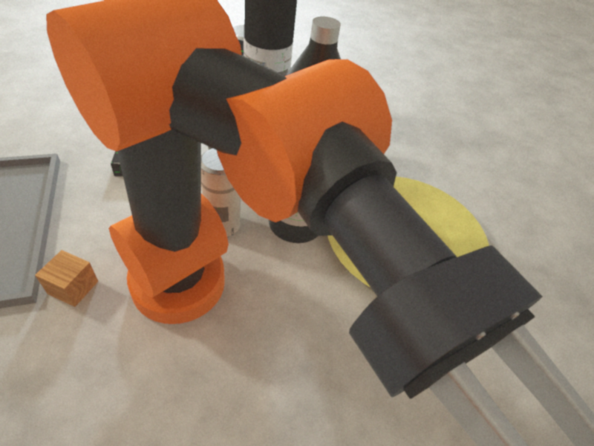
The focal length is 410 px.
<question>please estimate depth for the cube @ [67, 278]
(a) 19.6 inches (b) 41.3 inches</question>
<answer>(a)</answer>
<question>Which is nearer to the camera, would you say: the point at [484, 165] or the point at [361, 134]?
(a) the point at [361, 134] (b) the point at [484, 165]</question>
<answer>(a)</answer>
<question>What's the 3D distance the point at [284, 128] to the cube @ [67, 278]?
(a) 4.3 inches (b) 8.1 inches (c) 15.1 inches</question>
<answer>(c)</answer>
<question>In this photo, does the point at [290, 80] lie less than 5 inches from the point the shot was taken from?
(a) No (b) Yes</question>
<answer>(a)</answer>
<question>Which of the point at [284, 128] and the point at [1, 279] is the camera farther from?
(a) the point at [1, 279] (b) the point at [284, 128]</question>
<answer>(a)</answer>
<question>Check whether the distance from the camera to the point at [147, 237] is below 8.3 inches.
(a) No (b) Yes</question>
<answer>(a)</answer>
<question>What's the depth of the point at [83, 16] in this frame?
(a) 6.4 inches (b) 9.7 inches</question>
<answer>(b)</answer>
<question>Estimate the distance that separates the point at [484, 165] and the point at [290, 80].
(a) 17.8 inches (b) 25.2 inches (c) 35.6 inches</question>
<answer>(b)</answer>
